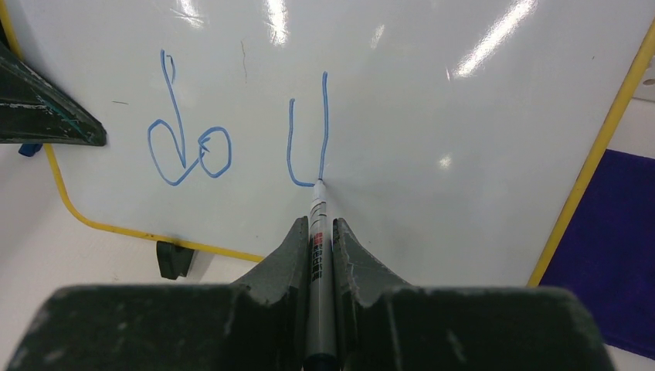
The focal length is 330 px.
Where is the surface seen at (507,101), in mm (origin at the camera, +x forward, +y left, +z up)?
(173, -95, 44)

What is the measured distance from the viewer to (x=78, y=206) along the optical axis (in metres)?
0.268

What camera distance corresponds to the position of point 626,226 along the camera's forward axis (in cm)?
25.1

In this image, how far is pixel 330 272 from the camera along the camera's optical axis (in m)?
0.106

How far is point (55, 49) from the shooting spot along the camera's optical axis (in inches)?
8.33

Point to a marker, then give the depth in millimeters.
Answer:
(315,278), 101 millimeters

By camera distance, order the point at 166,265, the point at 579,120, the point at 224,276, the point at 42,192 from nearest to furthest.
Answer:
the point at 579,120 < the point at 166,265 < the point at 224,276 < the point at 42,192

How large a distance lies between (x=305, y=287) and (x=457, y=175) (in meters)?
0.134

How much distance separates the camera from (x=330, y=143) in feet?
0.663

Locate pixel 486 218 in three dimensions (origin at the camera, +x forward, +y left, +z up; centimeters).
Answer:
(20.2, -9.8, -1.9)

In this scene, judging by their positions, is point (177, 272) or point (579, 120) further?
point (177, 272)

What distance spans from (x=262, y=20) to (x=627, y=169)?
0.985ft

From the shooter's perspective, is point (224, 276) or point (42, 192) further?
point (42, 192)

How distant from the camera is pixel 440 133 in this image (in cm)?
18.6

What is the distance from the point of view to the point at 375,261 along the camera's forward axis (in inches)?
3.75

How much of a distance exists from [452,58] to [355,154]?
0.073 metres

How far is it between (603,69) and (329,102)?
0.135 metres

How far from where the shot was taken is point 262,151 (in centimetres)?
21.4
